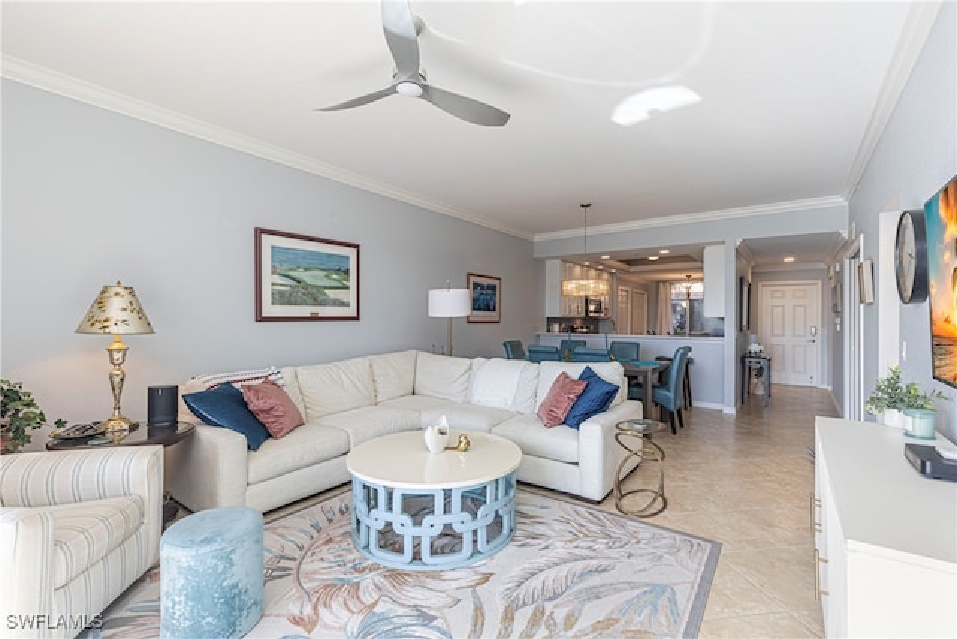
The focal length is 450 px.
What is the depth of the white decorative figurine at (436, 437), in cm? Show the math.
Edges: (440, 415), (439, 453)
Physical size ≈ 22.7 cm
Size in the image = √((440 - 439)² + (453 - 415)²) = 38 px
Distance = focal length × physical size / size in the image = 450 × 22.7 / 38 = 268.8 cm
